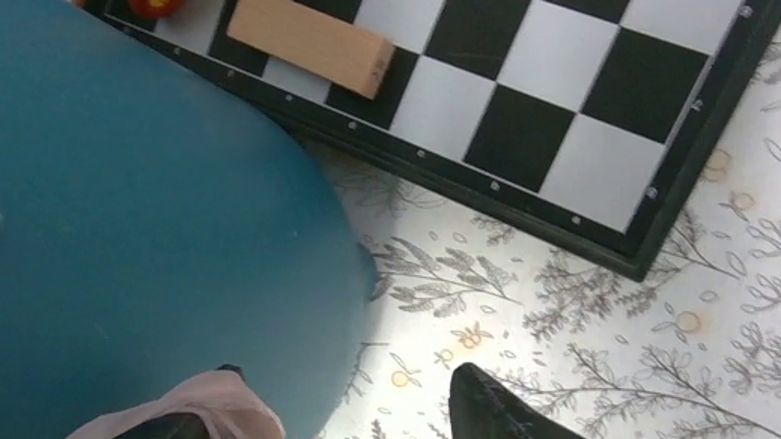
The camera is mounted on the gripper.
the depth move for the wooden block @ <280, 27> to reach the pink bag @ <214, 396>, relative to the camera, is closer
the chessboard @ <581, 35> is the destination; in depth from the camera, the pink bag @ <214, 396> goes farther
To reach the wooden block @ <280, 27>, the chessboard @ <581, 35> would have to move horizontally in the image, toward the left.
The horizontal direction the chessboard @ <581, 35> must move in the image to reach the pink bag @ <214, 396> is left.
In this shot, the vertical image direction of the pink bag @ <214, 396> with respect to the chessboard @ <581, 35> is down.
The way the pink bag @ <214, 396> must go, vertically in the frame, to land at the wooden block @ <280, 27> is up.
